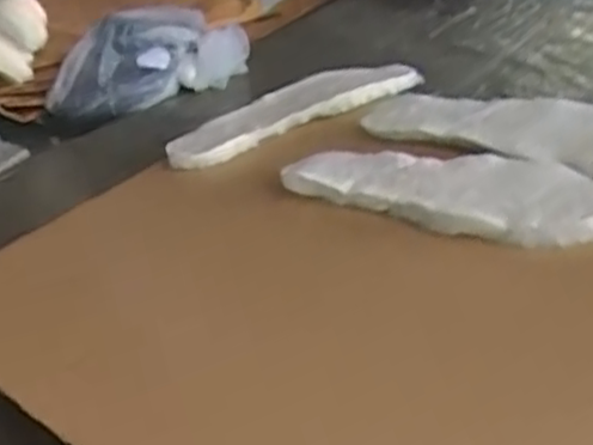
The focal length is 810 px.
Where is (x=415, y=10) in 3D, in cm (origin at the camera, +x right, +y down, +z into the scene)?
(16.3, -29.1, 112.3)

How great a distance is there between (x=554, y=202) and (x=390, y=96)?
1.011 feet

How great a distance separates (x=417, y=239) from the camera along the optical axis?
62.8 cm

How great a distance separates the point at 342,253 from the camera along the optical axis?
659 millimetres

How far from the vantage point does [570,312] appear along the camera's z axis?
53.8 centimetres

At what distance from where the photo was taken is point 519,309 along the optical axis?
0.556 meters

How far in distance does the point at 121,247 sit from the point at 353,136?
0.806 feet

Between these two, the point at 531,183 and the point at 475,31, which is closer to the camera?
the point at 531,183

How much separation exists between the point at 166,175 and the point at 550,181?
37.9 centimetres

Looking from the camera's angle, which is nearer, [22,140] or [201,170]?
[201,170]

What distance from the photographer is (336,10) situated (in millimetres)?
1181

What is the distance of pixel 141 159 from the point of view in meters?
0.881

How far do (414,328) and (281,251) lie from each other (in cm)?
14.6

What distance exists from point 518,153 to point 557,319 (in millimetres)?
172

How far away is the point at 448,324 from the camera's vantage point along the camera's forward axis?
579mm

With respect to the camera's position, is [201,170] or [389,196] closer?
[389,196]

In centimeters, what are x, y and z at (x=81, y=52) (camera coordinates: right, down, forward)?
(-24.9, -19.8, 93.5)

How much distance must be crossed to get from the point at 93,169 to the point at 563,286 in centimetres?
53.1

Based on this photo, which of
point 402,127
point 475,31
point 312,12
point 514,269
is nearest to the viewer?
point 514,269

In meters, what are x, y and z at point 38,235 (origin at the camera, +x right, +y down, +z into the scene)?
(-0.244, 0.012, 0.761)

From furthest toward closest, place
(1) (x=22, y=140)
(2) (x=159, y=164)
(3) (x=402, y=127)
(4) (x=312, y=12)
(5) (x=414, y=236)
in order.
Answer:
(4) (x=312, y=12) → (1) (x=22, y=140) → (2) (x=159, y=164) → (3) (x=402, y=127) → (5) (x=414, y=236)

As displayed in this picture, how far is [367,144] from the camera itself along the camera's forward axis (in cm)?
78.1

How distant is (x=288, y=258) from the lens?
0.681 metres
